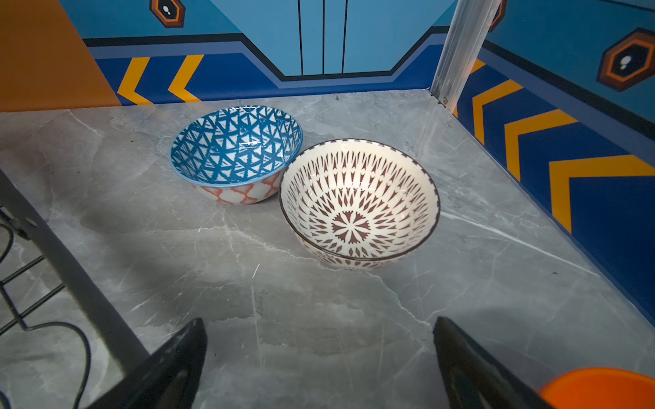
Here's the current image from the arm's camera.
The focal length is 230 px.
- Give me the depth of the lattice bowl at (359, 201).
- 21.5 centimetres
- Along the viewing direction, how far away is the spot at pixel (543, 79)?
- 28.3 centimetres
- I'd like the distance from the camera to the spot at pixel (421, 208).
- 17.2 centimetres
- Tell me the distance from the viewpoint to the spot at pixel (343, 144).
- 20.7 centimetres
